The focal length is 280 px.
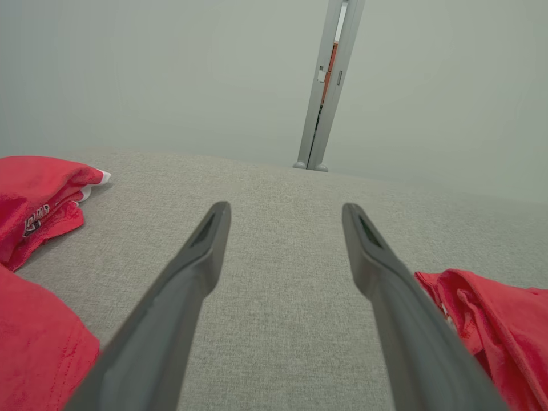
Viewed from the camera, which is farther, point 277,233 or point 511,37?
point 511,37

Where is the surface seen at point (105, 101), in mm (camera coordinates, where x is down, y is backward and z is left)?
(-271, -708, 438)

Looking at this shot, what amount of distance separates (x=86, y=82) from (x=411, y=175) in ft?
3.108

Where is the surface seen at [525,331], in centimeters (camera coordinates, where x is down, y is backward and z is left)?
(9.4, -19.8, -18.5)

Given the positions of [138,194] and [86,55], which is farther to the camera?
[86,55]

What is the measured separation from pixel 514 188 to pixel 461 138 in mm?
306

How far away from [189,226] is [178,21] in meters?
0.561

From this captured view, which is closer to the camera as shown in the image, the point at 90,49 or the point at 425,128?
the point at 90,49

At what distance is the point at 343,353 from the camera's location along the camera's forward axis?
215 mm

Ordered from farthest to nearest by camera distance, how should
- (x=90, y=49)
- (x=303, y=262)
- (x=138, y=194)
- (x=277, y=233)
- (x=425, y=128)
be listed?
(x=425, y=128) > (x=90, y=49) > (x=138, y=194) > (x=277, y=233) > (x=303, y=262)

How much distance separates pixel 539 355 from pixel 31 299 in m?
0.346

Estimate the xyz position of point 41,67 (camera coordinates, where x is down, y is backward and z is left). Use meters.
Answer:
(-0.341, -0.654, 0.573)

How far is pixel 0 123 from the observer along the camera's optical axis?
0.723m

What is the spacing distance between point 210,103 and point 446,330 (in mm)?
756

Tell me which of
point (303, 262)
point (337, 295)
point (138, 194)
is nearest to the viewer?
point (337, 295)

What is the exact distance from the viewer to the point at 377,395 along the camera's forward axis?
196 millimetres

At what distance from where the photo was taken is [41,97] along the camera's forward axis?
695 millimetres

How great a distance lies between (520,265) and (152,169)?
1.645ft

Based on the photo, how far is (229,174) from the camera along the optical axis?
419mm

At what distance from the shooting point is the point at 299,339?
219 millimetres

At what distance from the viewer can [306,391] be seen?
19.2 cm

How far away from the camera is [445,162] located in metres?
0.843

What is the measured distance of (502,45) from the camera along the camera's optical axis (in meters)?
0.665
